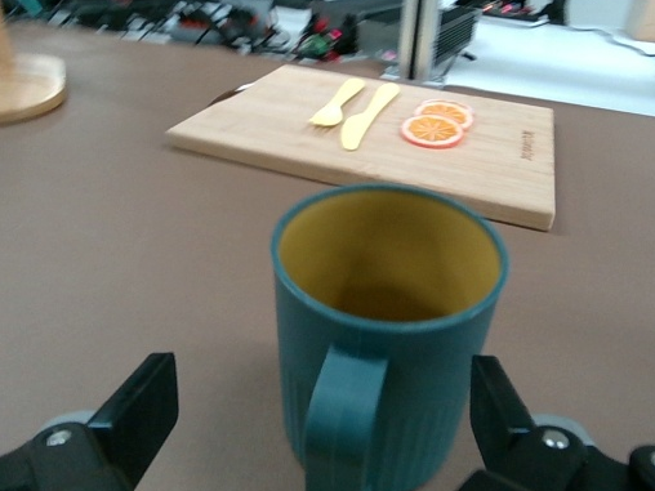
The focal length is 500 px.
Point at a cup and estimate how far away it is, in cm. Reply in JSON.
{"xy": [390, 331], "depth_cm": 14.3}
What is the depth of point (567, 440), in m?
0.103
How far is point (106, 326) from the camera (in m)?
0.259
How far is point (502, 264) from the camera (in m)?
0.168
